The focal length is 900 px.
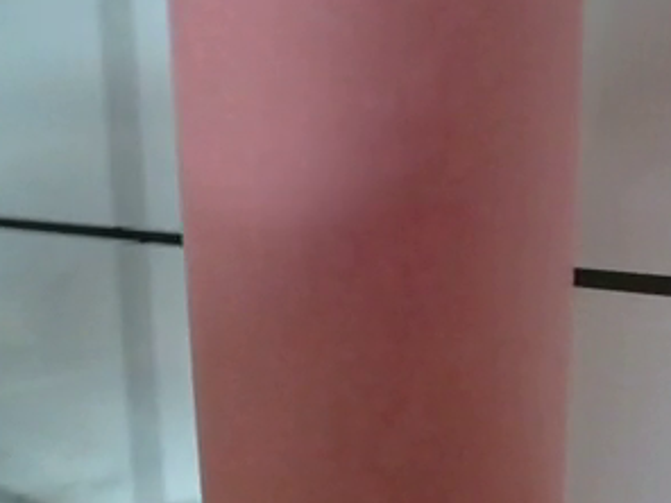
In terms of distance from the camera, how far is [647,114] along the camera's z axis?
164mm

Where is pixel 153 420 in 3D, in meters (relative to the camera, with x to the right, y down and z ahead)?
(-0.054, 0.050, 0.269)

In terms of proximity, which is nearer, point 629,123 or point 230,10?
point 230,10

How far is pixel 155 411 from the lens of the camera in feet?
0.877

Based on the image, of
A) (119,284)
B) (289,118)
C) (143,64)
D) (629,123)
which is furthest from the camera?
(119,284)

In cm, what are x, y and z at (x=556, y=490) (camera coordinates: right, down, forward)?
(1.6, 1.7, 6.3)

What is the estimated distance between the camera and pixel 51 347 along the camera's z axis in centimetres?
29.6

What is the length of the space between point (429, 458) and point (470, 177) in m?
0.018

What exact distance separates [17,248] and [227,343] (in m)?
0.261

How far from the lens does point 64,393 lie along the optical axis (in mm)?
295

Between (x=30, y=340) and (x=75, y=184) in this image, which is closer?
(x=75, y=184)

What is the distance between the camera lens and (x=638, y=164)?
0.546 feet

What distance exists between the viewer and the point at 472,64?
0.050 metres

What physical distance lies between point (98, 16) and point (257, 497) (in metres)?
0.223

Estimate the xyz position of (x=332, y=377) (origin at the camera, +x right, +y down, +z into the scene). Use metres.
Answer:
(0.000, 0.008, 0.055)

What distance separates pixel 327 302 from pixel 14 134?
0.859 ft

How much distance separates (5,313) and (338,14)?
11.29 inches

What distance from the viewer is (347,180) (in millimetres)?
52

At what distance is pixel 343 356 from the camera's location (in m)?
0.054

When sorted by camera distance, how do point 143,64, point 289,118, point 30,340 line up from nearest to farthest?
point 289,118 → point 143,64 → point 30,340

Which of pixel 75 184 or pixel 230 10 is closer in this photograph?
pixel 230 10

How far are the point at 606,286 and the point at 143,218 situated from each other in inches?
5.41

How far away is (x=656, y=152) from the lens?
164 millimetres
